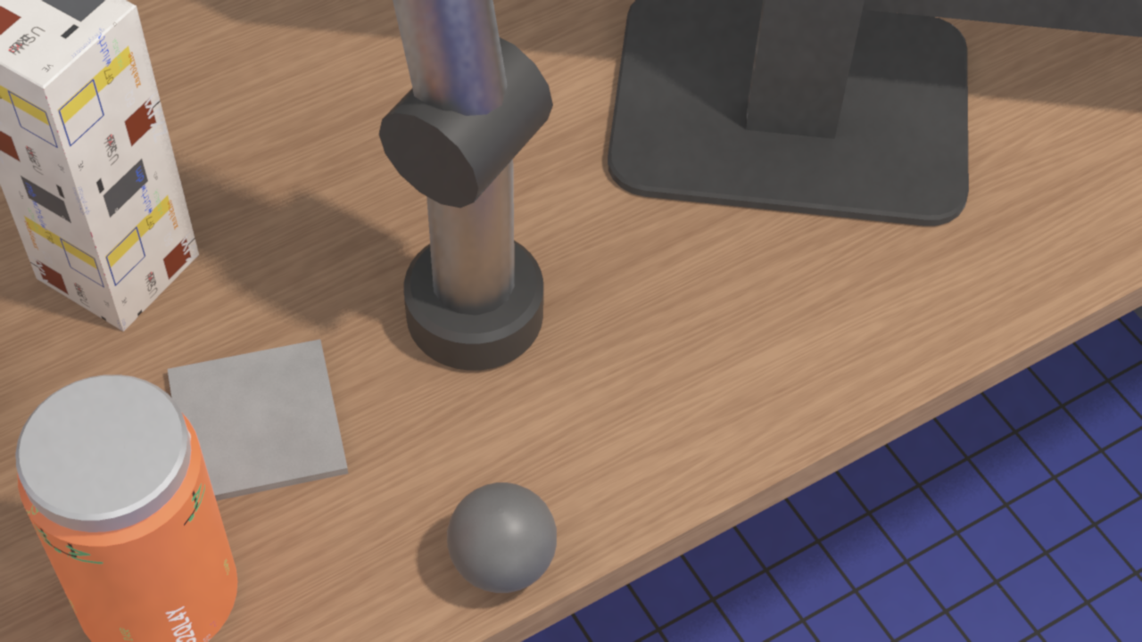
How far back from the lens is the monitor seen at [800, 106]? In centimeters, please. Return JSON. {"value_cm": 108.8}
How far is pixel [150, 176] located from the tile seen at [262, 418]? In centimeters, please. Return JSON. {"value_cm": 14.5}
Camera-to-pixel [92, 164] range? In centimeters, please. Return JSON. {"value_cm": 92.3}
